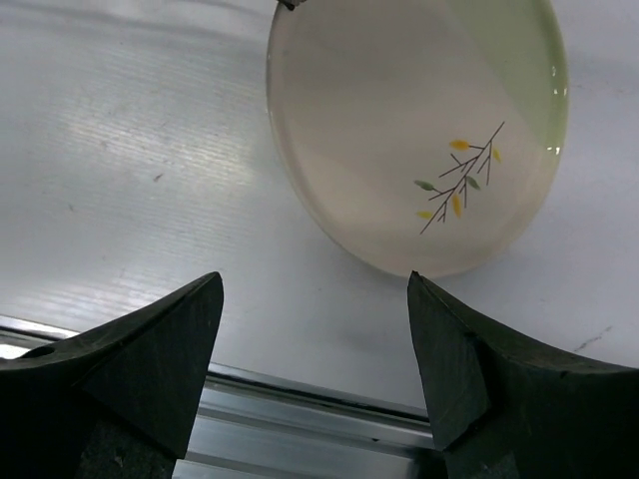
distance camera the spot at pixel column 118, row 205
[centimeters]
Around 25.9 centimeters.

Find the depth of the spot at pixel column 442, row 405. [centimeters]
10.5 centimeters.

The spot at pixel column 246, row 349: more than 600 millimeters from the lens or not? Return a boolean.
false

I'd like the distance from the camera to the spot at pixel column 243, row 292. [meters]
0.261 meters or so.

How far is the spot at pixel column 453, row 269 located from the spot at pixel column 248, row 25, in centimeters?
Looks like 22.1 centimeters.

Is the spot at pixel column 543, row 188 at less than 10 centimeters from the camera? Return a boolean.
false

